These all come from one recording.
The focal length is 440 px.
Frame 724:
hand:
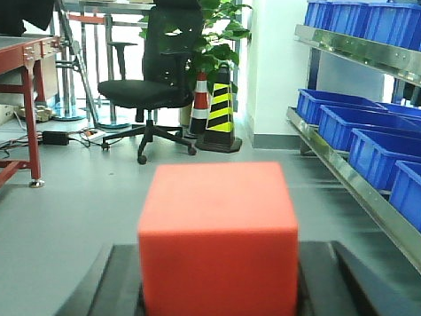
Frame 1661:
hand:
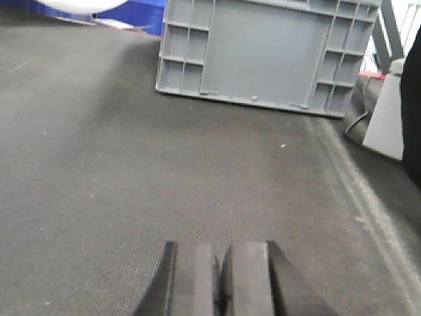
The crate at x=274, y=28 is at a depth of 0.86 meters.
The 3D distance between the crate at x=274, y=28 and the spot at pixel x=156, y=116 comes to 0.30 meters.
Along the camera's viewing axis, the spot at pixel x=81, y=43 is 1.18 meters out.
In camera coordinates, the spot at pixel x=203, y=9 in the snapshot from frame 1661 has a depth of 0.84 meters.
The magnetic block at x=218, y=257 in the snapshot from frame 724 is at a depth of 0.09 meters.
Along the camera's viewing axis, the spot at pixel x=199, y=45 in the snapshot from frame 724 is 3.32 meters out.
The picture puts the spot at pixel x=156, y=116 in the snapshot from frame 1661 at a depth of 0.78 meters.
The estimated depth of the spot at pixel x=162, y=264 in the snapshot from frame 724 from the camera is 0.09 meters.
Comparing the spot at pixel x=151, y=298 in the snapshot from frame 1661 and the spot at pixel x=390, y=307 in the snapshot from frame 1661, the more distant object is the spot at pixel x=390, y=307 in the snapshot from frame 1661.
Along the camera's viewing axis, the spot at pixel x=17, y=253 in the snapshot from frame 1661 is 0.39 meters out.
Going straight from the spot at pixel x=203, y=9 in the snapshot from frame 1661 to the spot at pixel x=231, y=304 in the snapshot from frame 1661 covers 0.81 meters.
